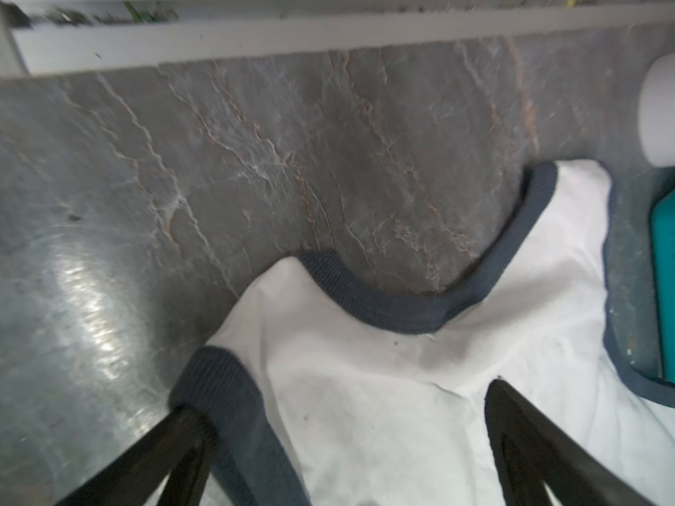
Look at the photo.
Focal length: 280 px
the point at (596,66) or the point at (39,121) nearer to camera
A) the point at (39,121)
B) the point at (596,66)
A)

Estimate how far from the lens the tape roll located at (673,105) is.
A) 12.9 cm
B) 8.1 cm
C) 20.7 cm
C)

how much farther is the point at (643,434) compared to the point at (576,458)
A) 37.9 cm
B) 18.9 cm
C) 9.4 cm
B)

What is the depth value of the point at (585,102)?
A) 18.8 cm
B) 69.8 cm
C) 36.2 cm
A)

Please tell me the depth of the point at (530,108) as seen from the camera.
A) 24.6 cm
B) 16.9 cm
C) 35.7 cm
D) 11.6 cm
B)

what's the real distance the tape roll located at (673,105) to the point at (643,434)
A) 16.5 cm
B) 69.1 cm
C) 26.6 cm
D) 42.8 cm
C)

